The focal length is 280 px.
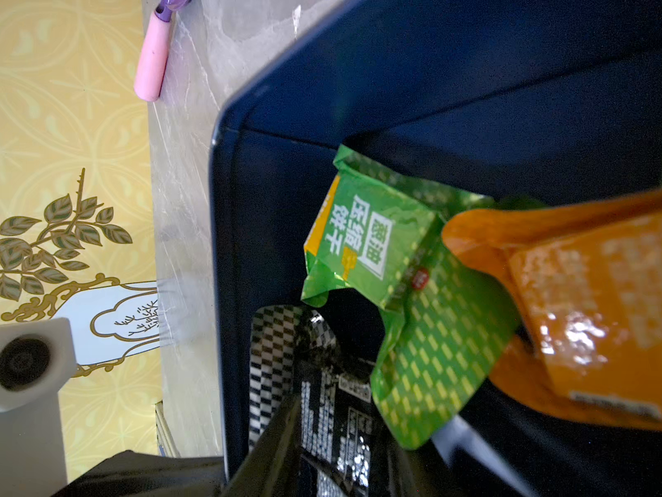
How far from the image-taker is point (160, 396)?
568 millimetres

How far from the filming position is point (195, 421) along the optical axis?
1.151 ft

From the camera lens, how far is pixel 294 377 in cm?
10.7

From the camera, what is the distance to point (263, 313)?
0.110m

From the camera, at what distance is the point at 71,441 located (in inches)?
19.17

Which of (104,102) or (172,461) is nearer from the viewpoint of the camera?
(172,461)

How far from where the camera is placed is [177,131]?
31.4 centimetres

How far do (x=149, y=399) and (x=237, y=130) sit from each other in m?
0.645

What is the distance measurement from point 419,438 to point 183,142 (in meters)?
0.331

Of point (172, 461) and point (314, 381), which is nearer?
point (314, 381)

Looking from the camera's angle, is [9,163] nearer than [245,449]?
No

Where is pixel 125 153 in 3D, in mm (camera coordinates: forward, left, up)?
(464, 336, 145)

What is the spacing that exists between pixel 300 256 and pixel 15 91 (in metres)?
0.515

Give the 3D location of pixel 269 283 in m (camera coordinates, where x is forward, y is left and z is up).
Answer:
(0.115, 0.025, -0.013)

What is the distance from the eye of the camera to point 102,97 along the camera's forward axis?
43.4 cm

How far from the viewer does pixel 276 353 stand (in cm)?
10.8
